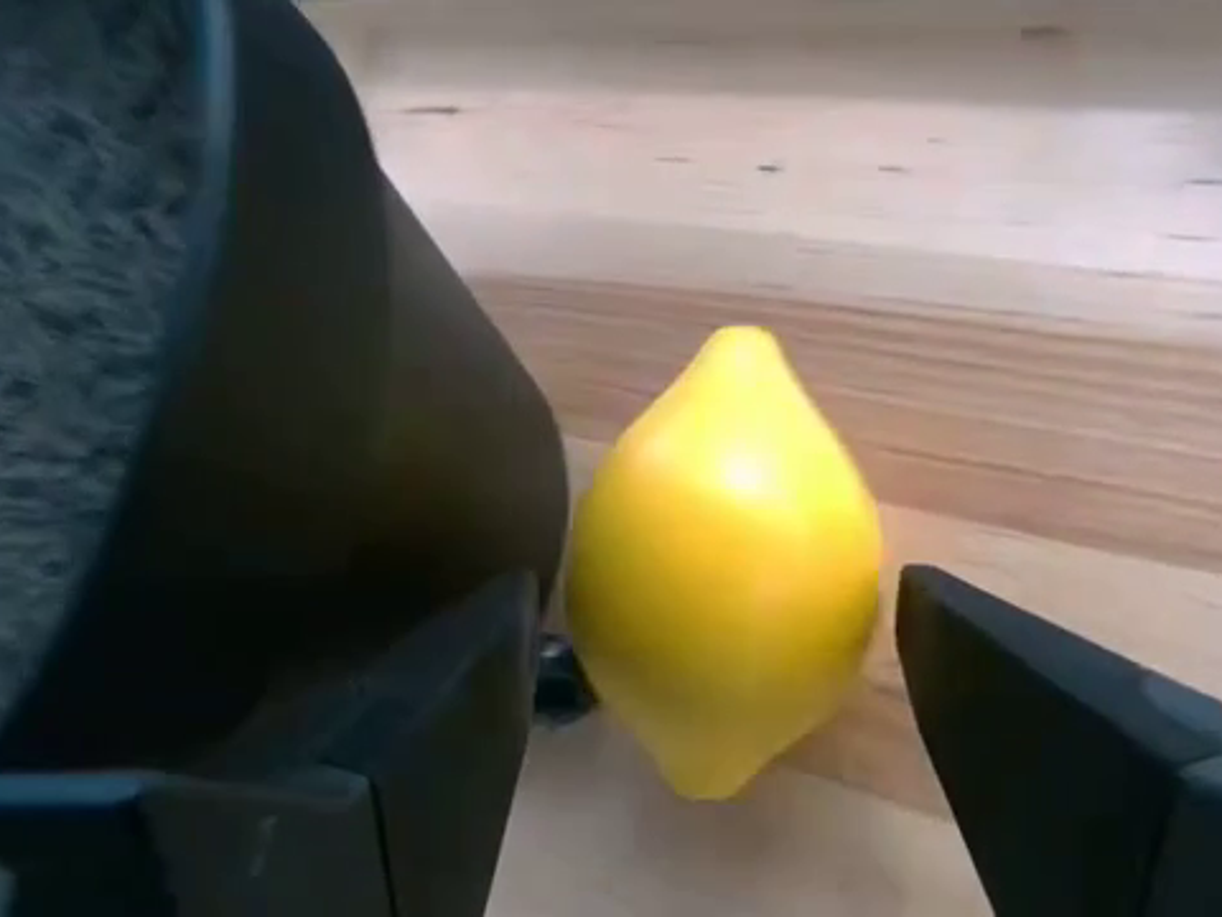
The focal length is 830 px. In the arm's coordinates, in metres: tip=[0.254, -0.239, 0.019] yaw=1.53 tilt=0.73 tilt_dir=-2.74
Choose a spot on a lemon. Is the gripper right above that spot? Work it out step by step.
Lemon: at (729, 561)
Going straight down, the gripper lands at: (731, 600)
Offset right in the image ≈ 0.004 m
Offset up in the image ≈ 0.002 m
Image right, in the arm's axes = (cos(yaw), sin(yaw)) = (cos(1.53), sin(1.53)) = (0.041, 0.999)
Image up, in the arm's axes = (-sin(yaw), cos(yaw)) = (-0.999, 0.041)
Move = offset right × image right + offset up × image up = 0.004 × (0.041, 0.999) + 0.002 × (-0.999, 0.041) = (-0.002, 0.004) m
New position = tip + move = (0.254, -0.239) + (-0.002, 0.004) = (0.252, -0.235) m
Length of the move = √((-0.002)² + 0.004²) = 0.004 m
Lined up (within 0.02 m)? 0.004 < 0.02, so yes
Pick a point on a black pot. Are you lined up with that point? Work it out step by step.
Black pot: at (202, 436)
Going straight down, the gripper lands at: (731, 600)
Offset right in the image ≈ -0.026 m
Offset up in the image ≈ 0.006 m
Image right, in the arm's axes = (cos(yaw), sin(yaw)) = (cos(1.53), sin(1.53)) = (0.041, 0.999)
Image up, in the arm's axes = (-sin(yaw), cos(yaw)) = (-0.999, 0.041)
Move = offset right × image right + offset up × image up = -0.026 × (0.041, 0.999) + 0.006 × (-0.999, 0.041) = (-0.007, -0.026) m
New position = tip + move = (0.254, -0.239) + (-0.007, -0.026) = (0.247, -0.265) m
Length of the move = √((-0.007)² + (-0.026)²) = 0.027 m
Lined up (within 0.02 m)? 0.027 ≥ 0.02, so no
